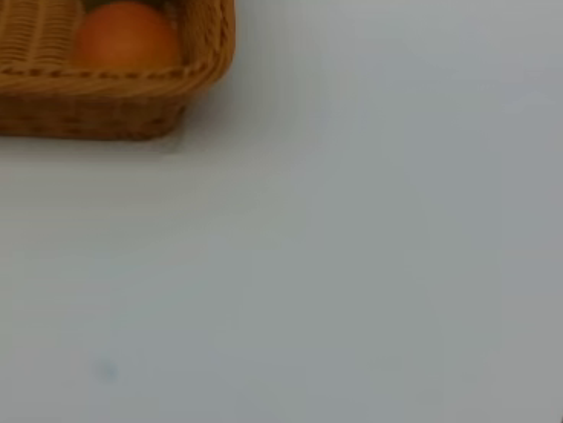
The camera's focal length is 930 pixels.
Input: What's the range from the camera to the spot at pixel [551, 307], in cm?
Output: 50.4 centimetres.
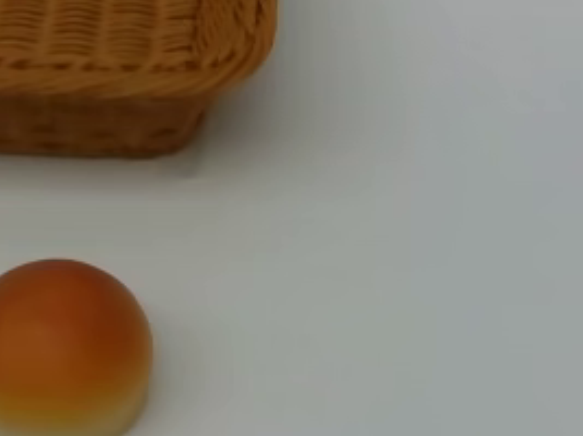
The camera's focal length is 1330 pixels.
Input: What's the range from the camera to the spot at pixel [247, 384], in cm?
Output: 47.2 centimetres.
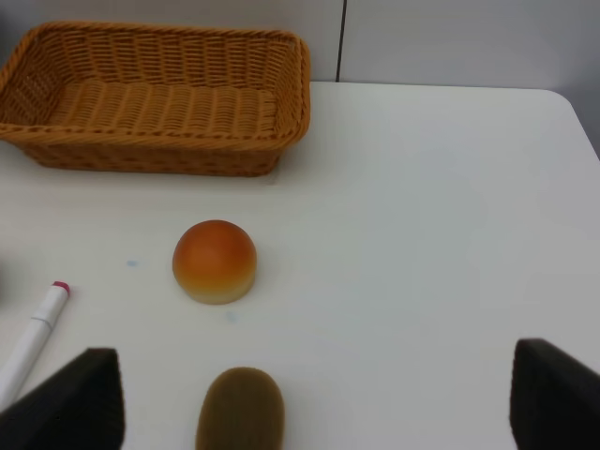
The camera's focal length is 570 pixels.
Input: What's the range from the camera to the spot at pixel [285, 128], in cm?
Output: 53.8 centimetres.
